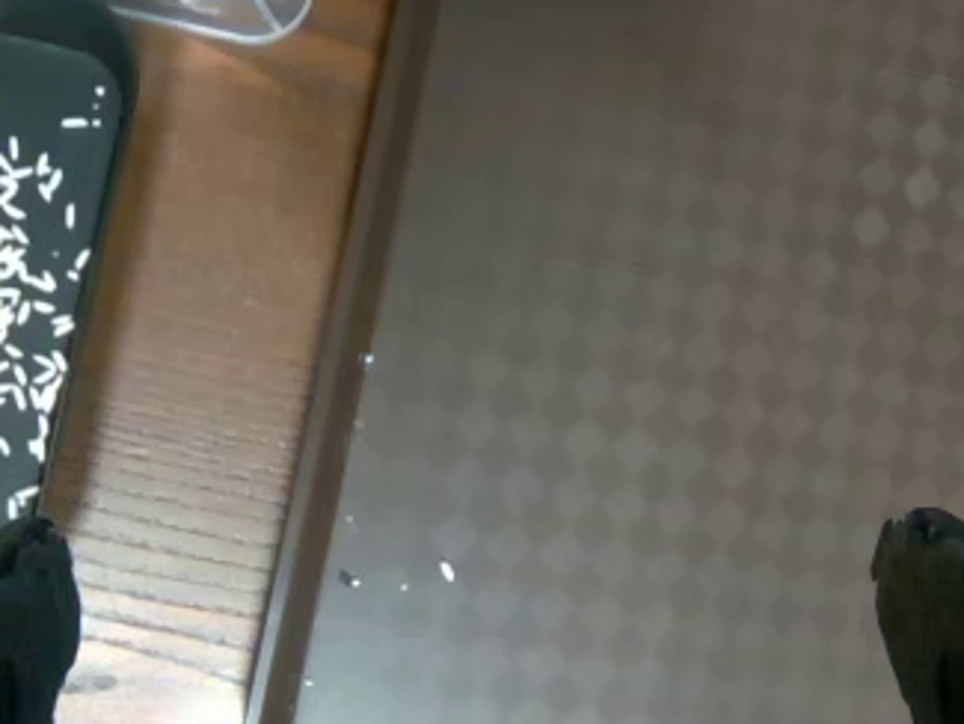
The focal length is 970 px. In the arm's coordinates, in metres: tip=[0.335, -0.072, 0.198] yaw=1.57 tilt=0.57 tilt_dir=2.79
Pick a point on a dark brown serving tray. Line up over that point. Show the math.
Dark brown serving tray: pixel (775, 247)
Where the gripper would land: (318, 384)
Gap right in the picture ≈ 0.152 m
Gap up in the picture ≈ 0.045 m
Picture right, in the arm's axes = (cos(yaw), sin(yaw)) = (cos(1.57), sin(1.57)) = (0.001, 1.000)
Picture up, in the arm's axes = (-sin(yaw), cos(yaw)) = (-1.000, 0.001)
Move = gap right × picture right + gap up × picture up = 0.152 × (0.001, 1.000) + 0.045 × (-1.000, 0.001) = (-0.045, 0.152) m
Target = tip + move = (0.335, -0.072) + (-0.045, 0.152) = (0.290, 0.080) m
Distance to move = √((-0.045)² + 0.152²) = 0.159 m
Lined up already (within 0.02 m)? 0.159 ≥ 0.02, so no
